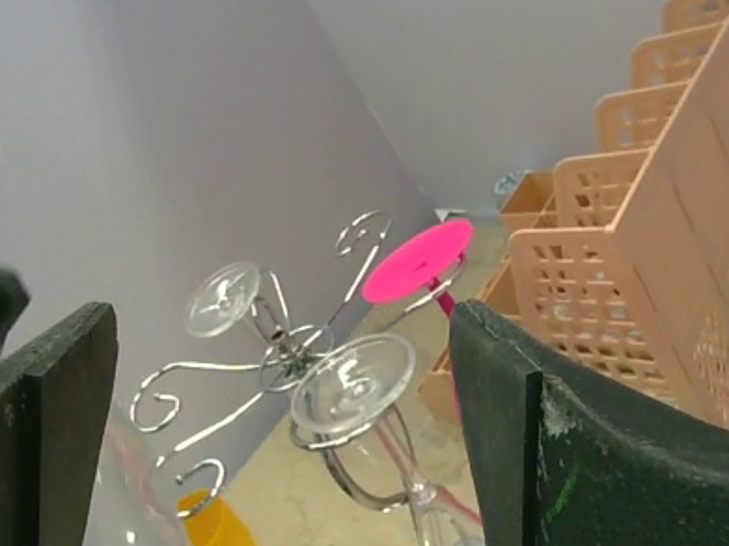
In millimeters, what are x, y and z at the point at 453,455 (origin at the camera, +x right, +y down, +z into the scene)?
(90, 187, 777)

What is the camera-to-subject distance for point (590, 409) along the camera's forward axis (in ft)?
0.303

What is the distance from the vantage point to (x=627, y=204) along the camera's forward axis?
482 millimetres

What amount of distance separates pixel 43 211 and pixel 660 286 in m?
0.646

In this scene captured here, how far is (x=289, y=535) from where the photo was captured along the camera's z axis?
2.680 feet

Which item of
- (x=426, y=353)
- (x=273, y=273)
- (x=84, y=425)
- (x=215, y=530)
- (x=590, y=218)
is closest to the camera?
(x=84, y=425)

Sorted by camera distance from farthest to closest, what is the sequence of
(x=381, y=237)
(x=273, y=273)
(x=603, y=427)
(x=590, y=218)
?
(x=381, y=237) → (x=273, y=273) → (x=590, y=218) → (x=603, y=427)

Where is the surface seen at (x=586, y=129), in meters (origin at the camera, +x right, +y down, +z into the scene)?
(0.257, -0.169, 0.877)

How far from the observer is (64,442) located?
0.362 feet

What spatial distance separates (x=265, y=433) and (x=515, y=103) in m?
0.537

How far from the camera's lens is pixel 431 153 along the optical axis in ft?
3.589

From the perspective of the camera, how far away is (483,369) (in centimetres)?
12.8

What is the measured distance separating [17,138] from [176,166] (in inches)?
7.72

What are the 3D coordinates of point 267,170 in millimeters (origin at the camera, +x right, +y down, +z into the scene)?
(-133, -141, 991)

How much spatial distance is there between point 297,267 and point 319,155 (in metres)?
0.163

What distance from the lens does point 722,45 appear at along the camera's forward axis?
57.5 centimetres

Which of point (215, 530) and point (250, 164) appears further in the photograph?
point (250, 164)

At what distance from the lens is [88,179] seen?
840 mm

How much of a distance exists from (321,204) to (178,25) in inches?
12.47

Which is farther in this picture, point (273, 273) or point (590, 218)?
point (273, 273)

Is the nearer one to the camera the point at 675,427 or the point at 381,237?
the point at 675,427

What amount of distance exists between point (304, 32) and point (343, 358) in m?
0.731

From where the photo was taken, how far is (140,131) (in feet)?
2.872
